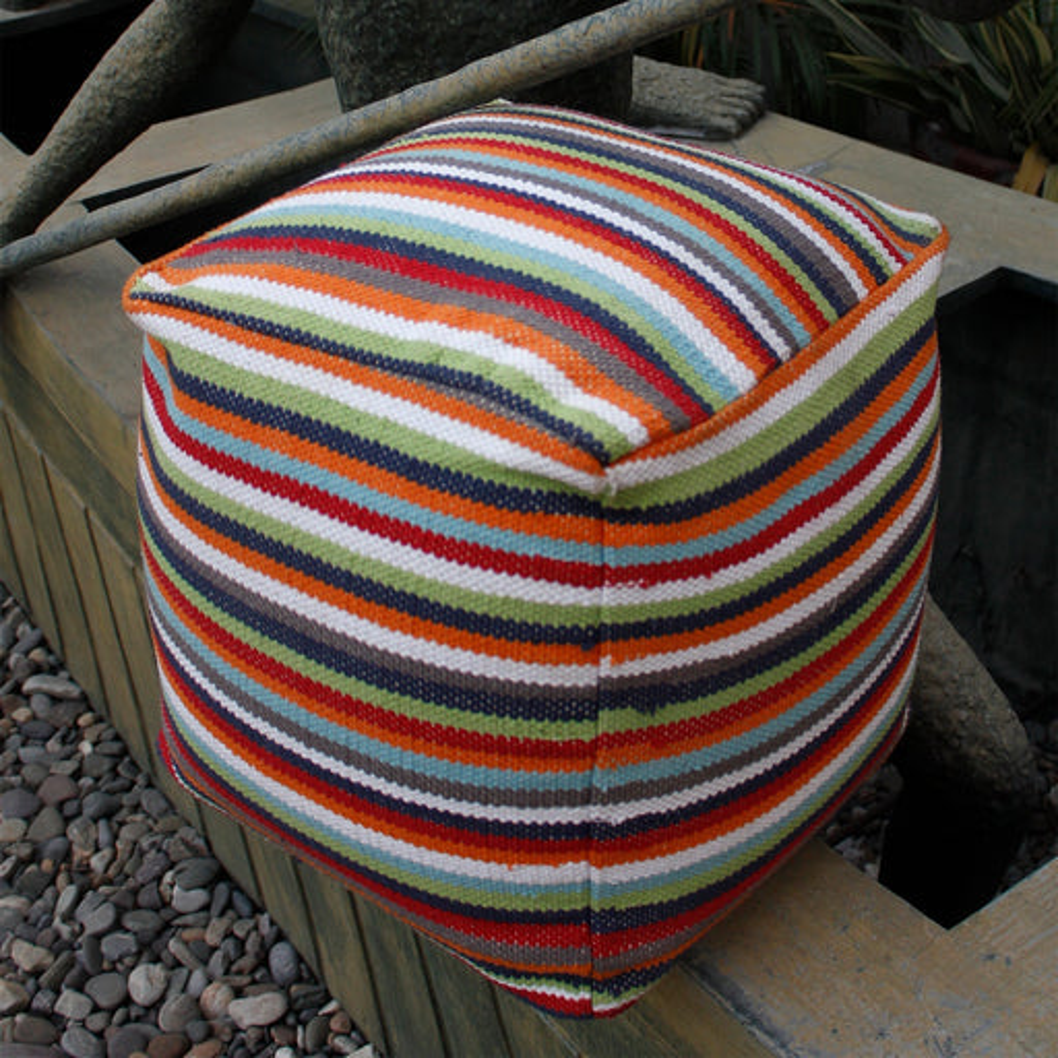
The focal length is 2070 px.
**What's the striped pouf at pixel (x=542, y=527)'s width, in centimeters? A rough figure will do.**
roughly 54 cm

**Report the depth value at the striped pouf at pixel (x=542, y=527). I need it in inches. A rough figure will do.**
52 in from the camera.

